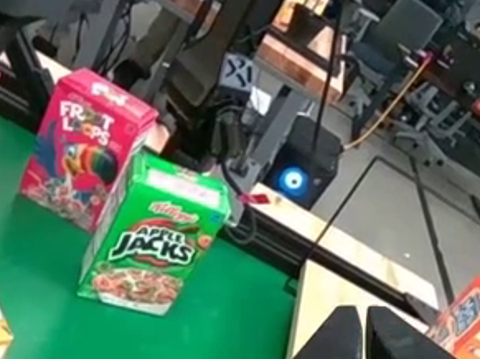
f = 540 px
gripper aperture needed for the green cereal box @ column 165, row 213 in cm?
Looks like 7.7 cm.

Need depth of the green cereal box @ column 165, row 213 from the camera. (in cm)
38.9 cm, roughly.

